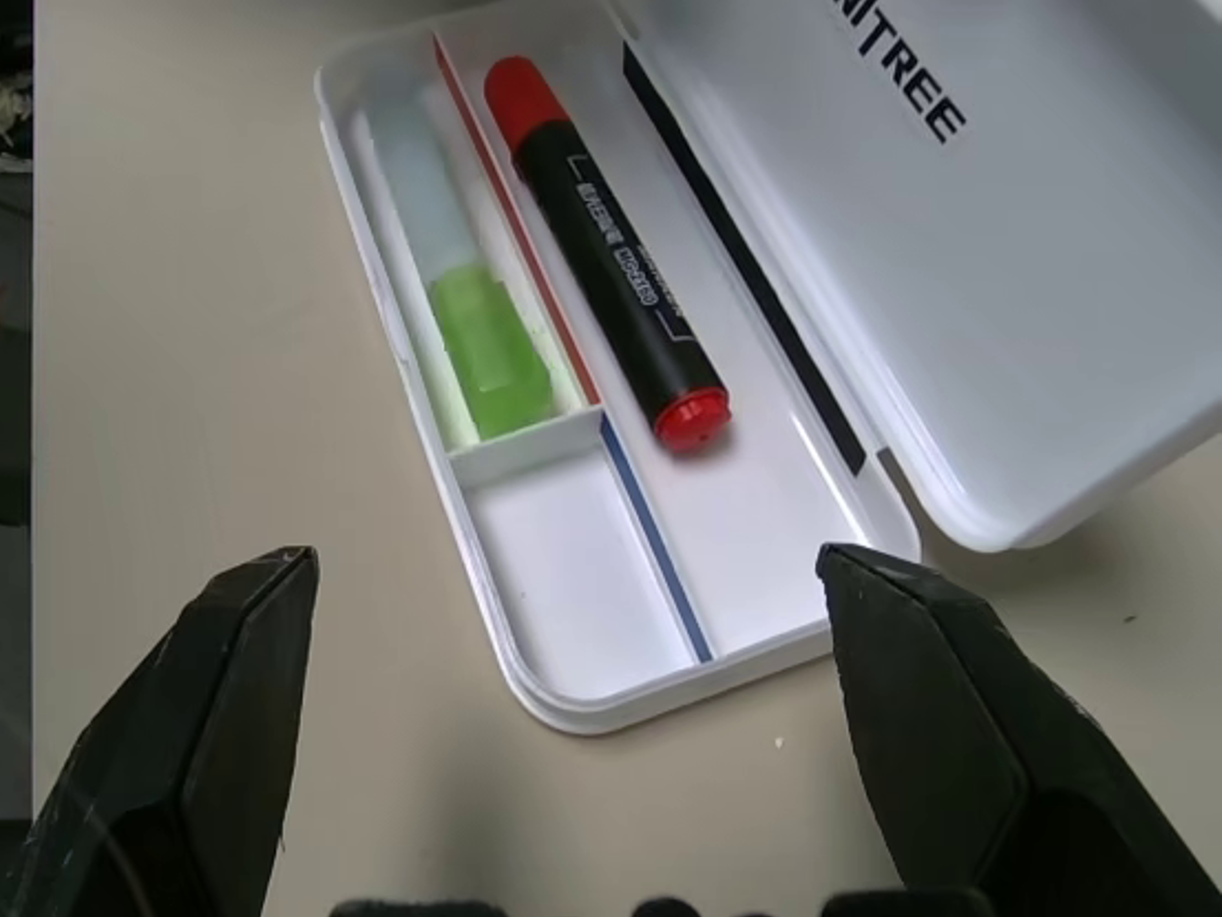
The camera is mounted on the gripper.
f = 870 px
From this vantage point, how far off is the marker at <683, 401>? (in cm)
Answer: 18.6cm
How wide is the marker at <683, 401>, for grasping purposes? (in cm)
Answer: 1.7cm
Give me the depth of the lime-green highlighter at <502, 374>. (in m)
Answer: 0.186m
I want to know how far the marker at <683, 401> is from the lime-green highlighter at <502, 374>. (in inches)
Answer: 1.5in
